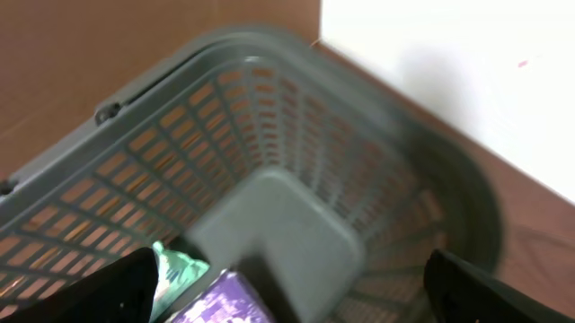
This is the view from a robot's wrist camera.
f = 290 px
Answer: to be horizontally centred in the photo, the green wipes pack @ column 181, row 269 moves right.
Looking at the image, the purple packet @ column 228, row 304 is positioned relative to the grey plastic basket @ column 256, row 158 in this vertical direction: down.
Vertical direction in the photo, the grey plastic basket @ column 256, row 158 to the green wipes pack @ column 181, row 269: down.
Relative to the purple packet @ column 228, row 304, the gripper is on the right.
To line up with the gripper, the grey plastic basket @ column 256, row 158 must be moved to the right in this image.
